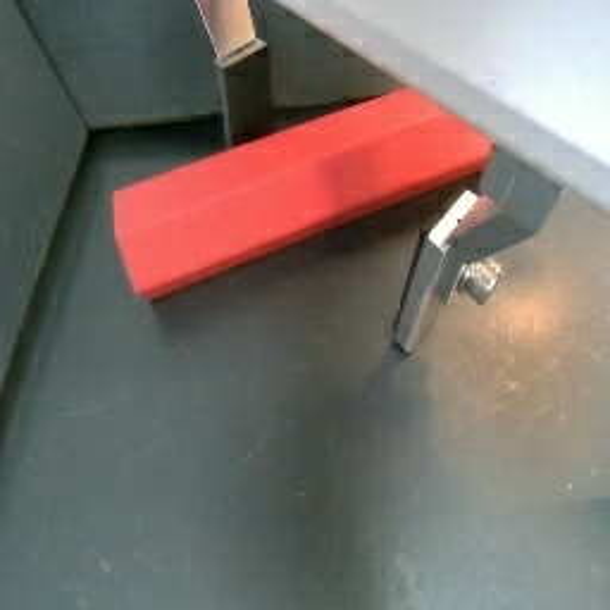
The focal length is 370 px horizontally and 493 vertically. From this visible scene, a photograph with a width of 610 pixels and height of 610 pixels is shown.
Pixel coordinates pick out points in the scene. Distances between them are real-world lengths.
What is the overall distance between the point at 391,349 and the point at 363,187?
0.046 metres

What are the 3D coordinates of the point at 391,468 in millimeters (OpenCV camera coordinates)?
(29, 37, 114)

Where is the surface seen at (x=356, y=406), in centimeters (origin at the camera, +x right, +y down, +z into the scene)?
(1.9, 2.4, 12.3)

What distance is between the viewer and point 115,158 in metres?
0.184

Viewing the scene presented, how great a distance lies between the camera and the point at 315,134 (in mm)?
137

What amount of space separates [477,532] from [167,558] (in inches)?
3.50

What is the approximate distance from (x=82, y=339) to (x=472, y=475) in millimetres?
140

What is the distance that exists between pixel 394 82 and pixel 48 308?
166 millimetres

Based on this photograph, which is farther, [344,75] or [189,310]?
[344,75]

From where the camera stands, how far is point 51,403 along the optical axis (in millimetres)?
129

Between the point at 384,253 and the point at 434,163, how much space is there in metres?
0.032

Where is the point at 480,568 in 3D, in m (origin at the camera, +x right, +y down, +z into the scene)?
(0.050, 0.054, 0.101)

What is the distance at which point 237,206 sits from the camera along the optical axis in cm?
12.9

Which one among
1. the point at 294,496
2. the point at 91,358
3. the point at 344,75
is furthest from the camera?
the point at 344,75

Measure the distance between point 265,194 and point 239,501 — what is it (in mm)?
76

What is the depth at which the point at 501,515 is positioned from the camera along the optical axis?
107mm

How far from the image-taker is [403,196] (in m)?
0.149

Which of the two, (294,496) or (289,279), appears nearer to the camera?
(294,496)

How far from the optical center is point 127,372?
133 millimetres

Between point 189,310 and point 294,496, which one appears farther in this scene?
point 189,310

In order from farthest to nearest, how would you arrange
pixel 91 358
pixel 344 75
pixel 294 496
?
pixel 344 75
pixel 91 358
pixel 294 496

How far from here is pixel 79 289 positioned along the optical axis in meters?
0.150

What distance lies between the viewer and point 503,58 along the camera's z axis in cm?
6.2
